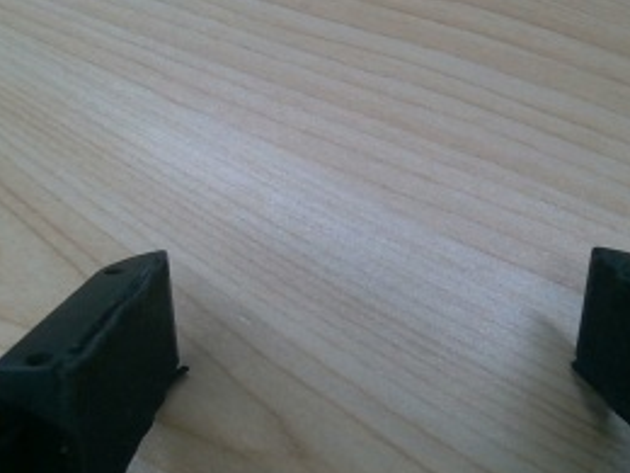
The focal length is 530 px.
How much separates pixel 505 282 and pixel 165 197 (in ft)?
0.25

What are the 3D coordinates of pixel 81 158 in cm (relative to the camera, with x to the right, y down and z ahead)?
(-5.6, -1.9, 12.8)

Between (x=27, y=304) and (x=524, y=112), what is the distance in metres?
0.12

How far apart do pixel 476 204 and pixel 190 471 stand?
8.0cm

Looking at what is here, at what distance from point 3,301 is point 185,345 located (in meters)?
0.04

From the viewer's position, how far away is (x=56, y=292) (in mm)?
111

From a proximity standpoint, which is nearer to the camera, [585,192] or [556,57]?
[585,192]

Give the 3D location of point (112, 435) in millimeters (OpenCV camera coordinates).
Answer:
(-25, 25, 66)

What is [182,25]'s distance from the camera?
0.15m

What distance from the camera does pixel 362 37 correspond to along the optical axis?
147 millimetres

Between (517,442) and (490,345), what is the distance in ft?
0.06

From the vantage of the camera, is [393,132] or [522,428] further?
[393,132]

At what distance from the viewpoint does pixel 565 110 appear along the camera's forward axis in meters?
0.13

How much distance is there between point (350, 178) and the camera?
123 mm

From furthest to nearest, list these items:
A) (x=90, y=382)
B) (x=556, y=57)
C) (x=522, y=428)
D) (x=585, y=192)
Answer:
(x=556, y=57)
(x=585, y=192)
(x=522, y=428)
(x=90, y=382)

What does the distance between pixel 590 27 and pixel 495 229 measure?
76mm

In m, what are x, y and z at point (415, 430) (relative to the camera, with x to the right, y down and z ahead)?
(0.018, 0.035, 0.095)

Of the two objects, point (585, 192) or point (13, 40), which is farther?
point (13, 40)

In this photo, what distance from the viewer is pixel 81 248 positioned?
11.6 cm

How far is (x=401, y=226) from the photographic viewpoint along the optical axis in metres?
0.12

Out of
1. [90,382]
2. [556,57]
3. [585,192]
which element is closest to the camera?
[90,382]

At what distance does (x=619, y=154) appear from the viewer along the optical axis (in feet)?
0.41

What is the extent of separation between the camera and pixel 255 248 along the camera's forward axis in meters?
0.12
